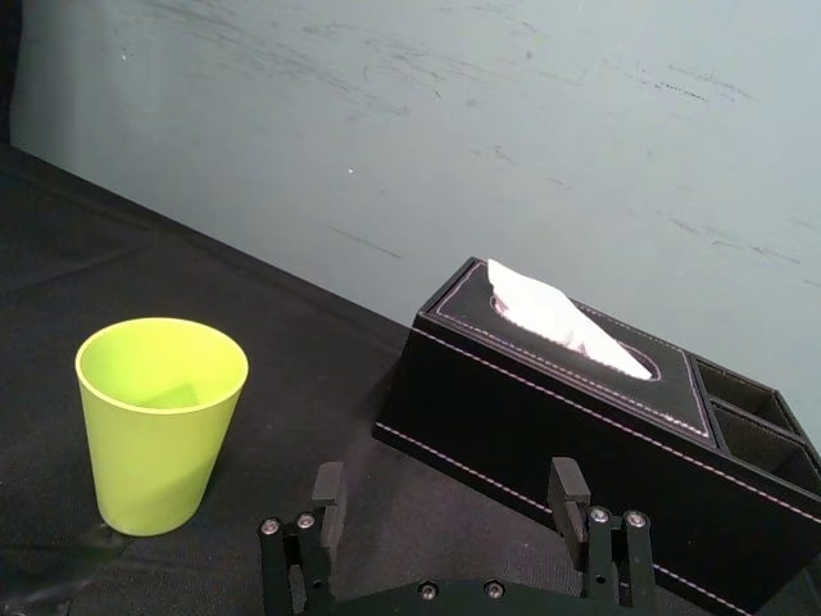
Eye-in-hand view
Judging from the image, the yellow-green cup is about 93 millimeters long.
